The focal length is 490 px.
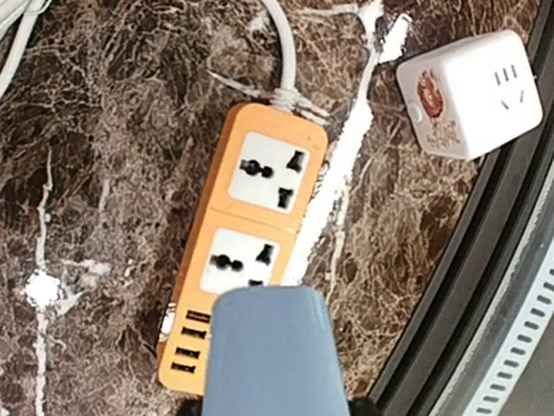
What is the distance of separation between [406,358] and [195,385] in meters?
0.15

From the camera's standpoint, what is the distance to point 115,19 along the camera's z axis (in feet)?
0.77

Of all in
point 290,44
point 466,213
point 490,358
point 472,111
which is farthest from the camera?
point 490,358

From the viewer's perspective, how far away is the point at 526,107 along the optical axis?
23.5 cm

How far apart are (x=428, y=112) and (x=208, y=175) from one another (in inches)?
4.89

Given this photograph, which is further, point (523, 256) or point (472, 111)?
point (523, 256)

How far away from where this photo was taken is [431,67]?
0.756ft

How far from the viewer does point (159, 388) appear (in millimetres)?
281

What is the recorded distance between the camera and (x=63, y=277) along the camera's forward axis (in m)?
0.26

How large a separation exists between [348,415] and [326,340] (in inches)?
0.71

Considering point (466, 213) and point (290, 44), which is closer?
point (290, 44)

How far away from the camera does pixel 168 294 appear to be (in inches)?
10.67

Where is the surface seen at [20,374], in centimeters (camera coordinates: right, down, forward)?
(-15.6, 10.5, 26.1)

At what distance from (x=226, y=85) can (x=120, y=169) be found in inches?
2.88

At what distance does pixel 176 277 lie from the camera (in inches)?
10.27

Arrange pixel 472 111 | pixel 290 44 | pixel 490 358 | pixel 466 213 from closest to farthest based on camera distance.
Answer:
pixel 472 111 → pixel 290 44 → pixel 466 213 → pixel 490 358

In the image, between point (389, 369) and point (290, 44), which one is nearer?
point (290, 44)

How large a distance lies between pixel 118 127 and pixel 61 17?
0.223 feet

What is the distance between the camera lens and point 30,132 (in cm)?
23.7

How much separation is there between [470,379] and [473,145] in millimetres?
192

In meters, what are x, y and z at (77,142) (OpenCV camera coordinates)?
(-0.107, -0.034, 0.244)

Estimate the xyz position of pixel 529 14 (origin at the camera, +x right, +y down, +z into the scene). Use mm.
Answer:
(176, -130, 288)

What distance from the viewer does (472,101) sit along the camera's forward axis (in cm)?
22.7
